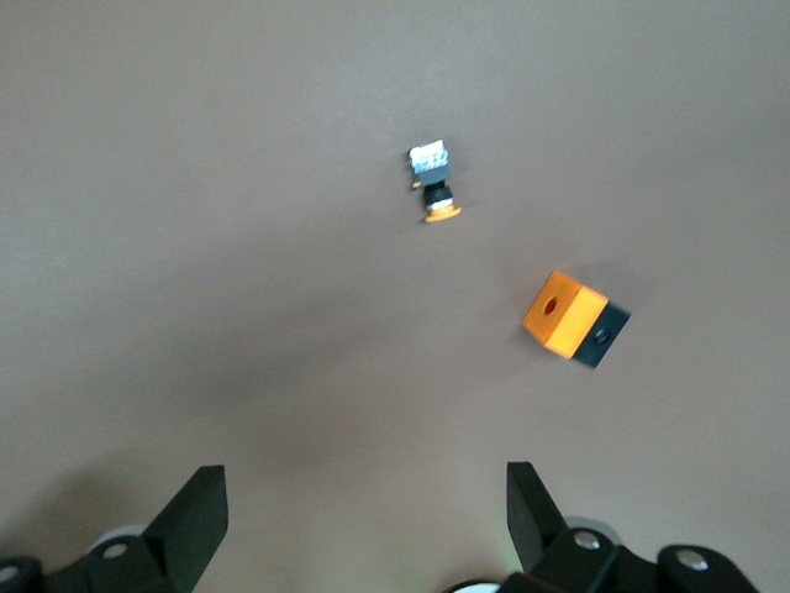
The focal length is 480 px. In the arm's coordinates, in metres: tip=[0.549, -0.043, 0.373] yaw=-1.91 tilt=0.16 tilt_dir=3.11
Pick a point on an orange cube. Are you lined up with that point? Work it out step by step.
Orange cube: pixel (568, 316)
Where the gripper would land: (367, 262)
Error right in the picture ≈ 0.204 m
Error up in the picture ≈ -0.049 m
Picture right, in the arm's axes = (cos(yaw), sin(yaw)) = (cos(-1.91), sin(-1.91)) = (-0.333, -0.943)
Picture up, in the arm's axes = (-sin(yaw), cos(yaw)) = (0.943, -0.333)
Move = error right × picture right + error up × picture up = 0.204 × (-0.333, -0.943) + (-0.049) × (0.943, -0.333) = (-0.114, -0.176) m
Target = tip + move = (0.549, -0.043) + (-0.114, -0.176) = (0.435, -0.219) m
Distance to move = √((-0.114)² + (-0.176)²) = 0.210 m
Lined up (within 0.02 m)? 0.210 ≥ 0.02, so no
